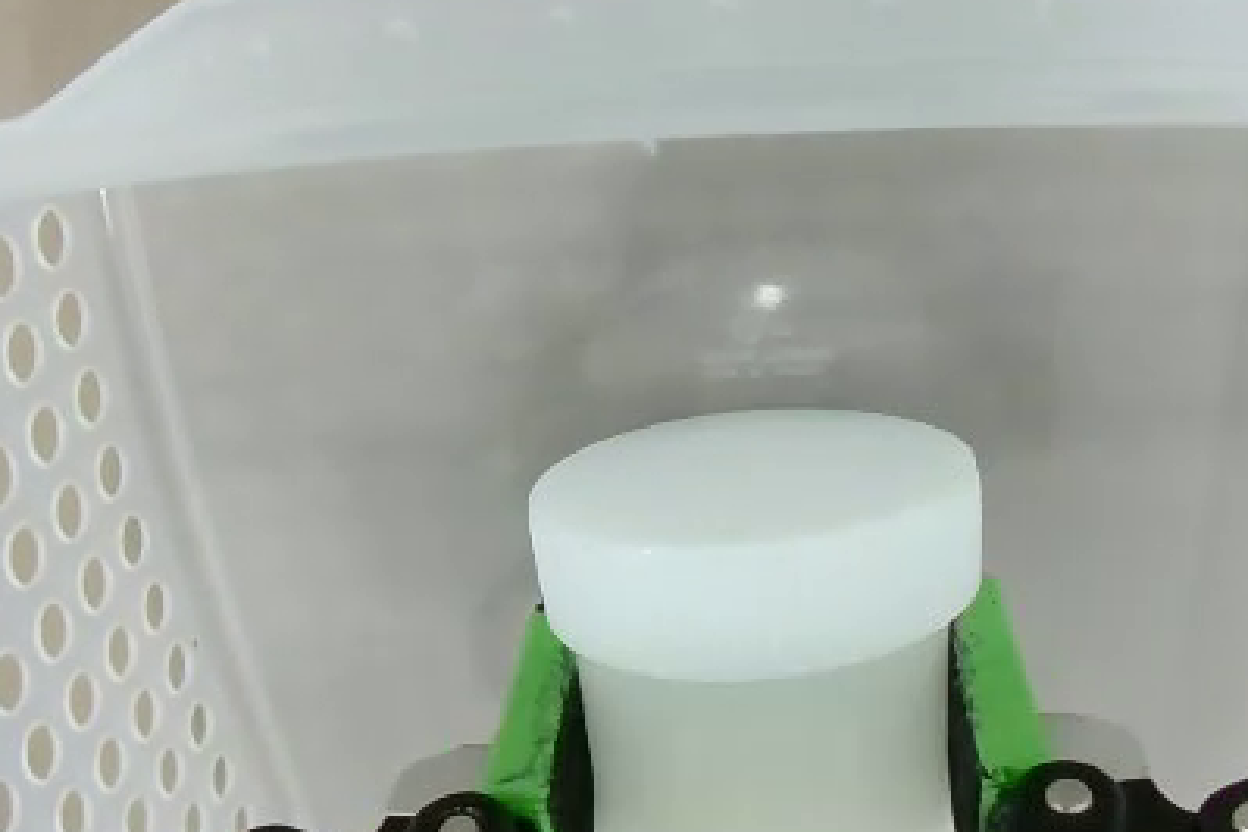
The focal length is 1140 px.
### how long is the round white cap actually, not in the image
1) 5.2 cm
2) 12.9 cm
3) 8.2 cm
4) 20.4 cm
1

